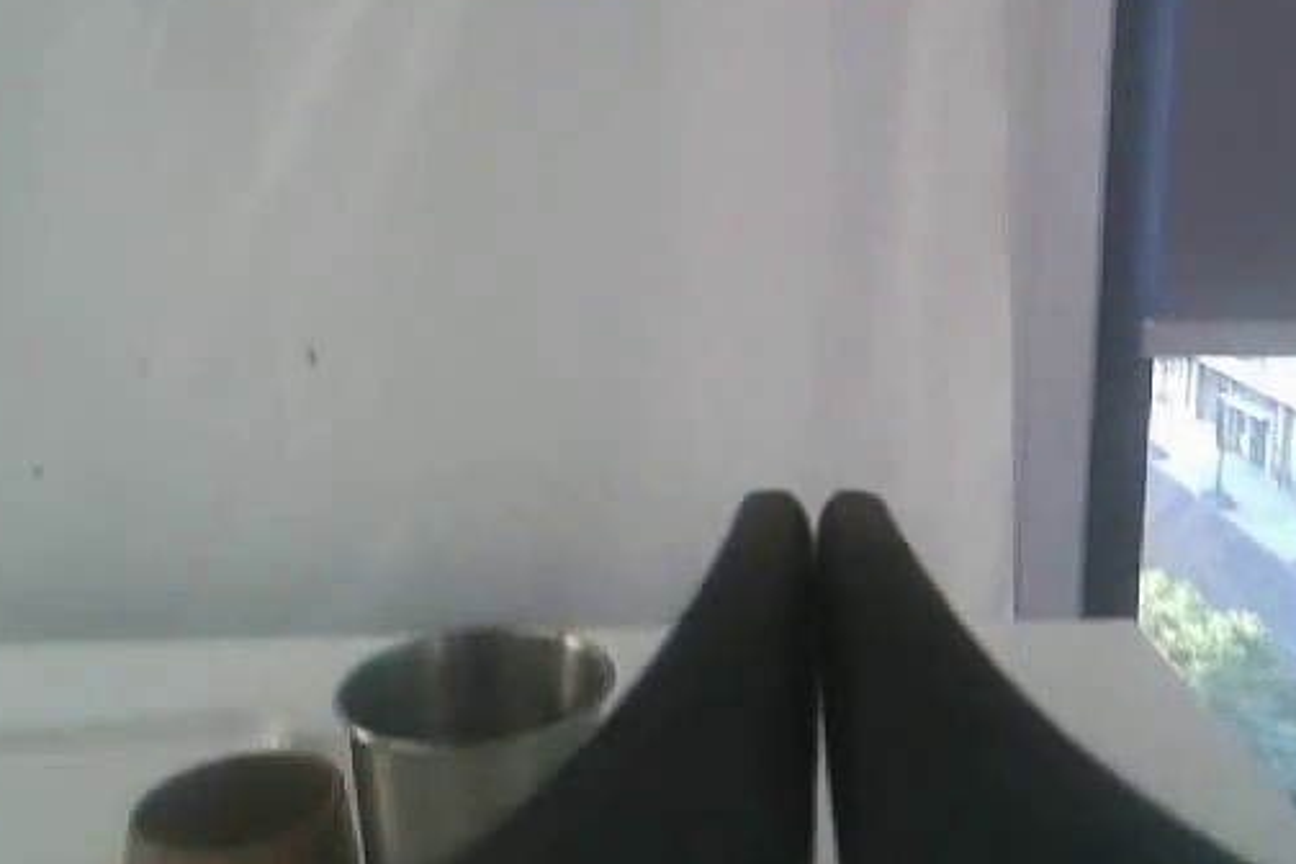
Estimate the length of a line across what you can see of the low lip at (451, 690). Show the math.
Real size ≈ 9.1 cm
Endpoints: (335, 710), (614, 663)
Apparent size = √((614 − 335)² + (710 − 663)²) = 283 px
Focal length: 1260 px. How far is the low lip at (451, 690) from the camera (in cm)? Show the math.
Depth = focal length × real size ÷ apparent size = 1260 × 9.1 ÷ 283 = 40.5 cm
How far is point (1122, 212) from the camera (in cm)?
82.1
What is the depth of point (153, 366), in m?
0.78
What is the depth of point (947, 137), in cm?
78.9
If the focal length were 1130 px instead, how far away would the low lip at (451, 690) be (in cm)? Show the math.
Depth = focal length × real size ÷ apparent size = 1130 × 9.1 ÷ 283 = 36.3 cm
